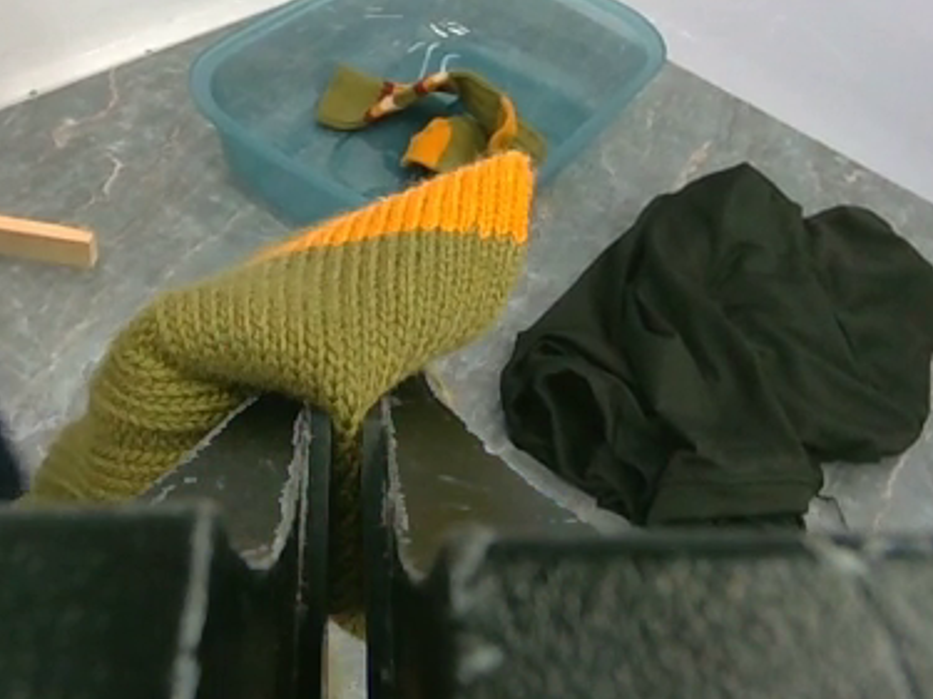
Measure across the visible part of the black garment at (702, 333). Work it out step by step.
Real size ~ 20.2 cm
Endpoints: (600, 258), (872, 459)
Size in pixels = sqrt((872 - 600)**2 + (459 - 258)**2) = 338 px
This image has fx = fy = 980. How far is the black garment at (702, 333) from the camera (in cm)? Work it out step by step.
Depth = focal length * real size / size in pixels = 980 * 20.2 / 338 = 58.6 cm
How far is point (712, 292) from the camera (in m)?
0.61
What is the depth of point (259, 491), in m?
0.08
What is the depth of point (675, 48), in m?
0.94
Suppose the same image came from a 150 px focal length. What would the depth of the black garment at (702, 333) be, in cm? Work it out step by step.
Depth = focal length * real size / size in pixels = 150 * 20.2 / 338 = 9.0 cm
